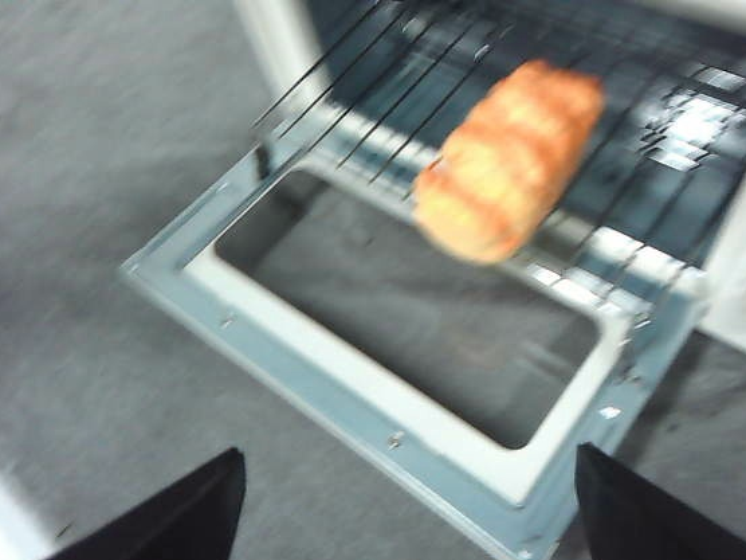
### how wide would u say the bread at column 503, row 168 is
around 56 millimeters

### Need to know how long the bread at column 503, row 168 is before moving on.
around 105 millimeters

### Camera-wise, the bread at column 503, row 168 or the oven at column 466, row 376, which is closer?
the bread

